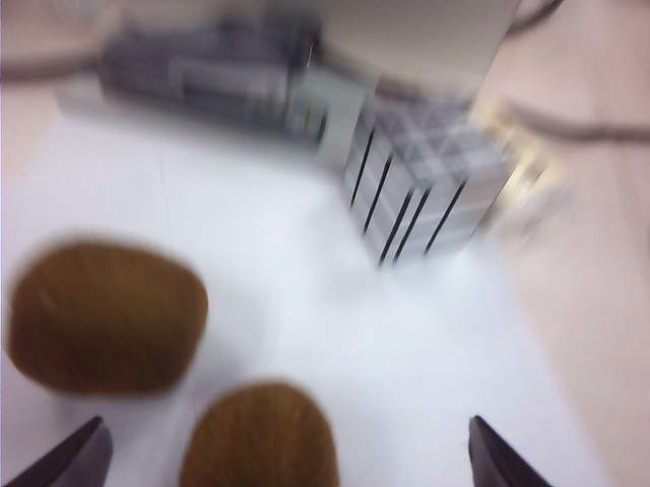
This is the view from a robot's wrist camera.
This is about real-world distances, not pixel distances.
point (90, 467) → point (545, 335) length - 22 centimeters
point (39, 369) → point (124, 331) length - 4 centimeters
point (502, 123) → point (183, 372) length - 23 centimeters
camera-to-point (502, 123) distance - 29 centimeters
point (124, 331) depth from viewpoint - 16 centimeters
